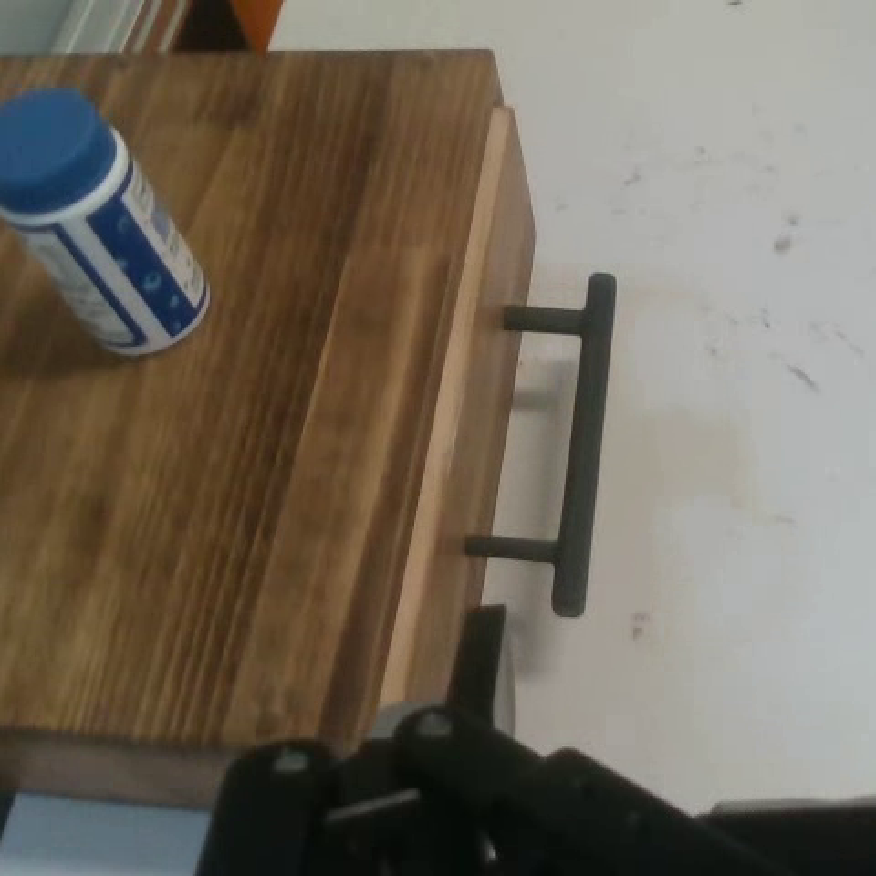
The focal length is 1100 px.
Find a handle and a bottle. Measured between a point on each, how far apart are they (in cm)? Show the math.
Handle: at (581, 444), depth ≈ 51.7 cm
Bottle: at (86, 223), depth ≈ 40.9 cm
Offset across the image ≈ 20.2 cm
Depth offset = 51.7 - 40.9 = 10.8 cm
Distance = √(offset across the image² + depth offset²) = √(20.2² + 10.8²) = 22.9 cm
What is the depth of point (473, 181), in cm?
51.8
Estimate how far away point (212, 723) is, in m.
0.393
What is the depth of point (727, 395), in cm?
59.9
